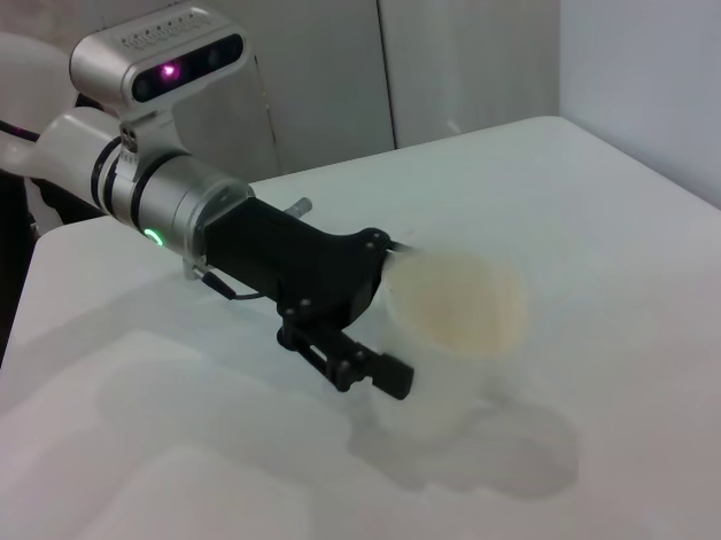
[request] What is the depth value of point (362, 328)?
[reply] It's about 534mm away.
[request] Which of point (231, 412) and point (82, 57) is the camera farther from?
[reply] I think point (231, 412).
[request] Is point (339, 84) farther from the camera than point (222, 525)? Reply YES or NO.
[reply] YES.
[request] How far into the scene is point (221, 405), counting from the camera?
[reply] The depth is 476mm.
[request] Say the depth of point (129, 244).
[reply] It's roughly 692mm from the lens.
